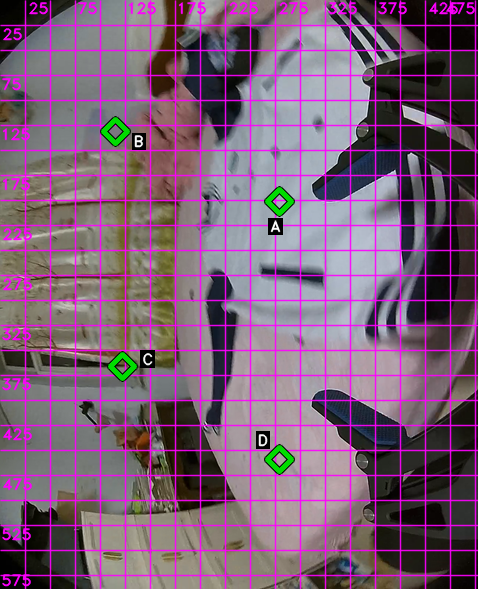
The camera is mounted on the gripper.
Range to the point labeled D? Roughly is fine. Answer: 34 cm
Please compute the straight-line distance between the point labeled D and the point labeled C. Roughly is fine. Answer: 161 cm
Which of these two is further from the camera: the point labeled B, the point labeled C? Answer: The point labeled C
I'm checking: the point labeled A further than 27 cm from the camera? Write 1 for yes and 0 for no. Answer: 1
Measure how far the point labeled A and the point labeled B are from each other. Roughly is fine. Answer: 162 cm
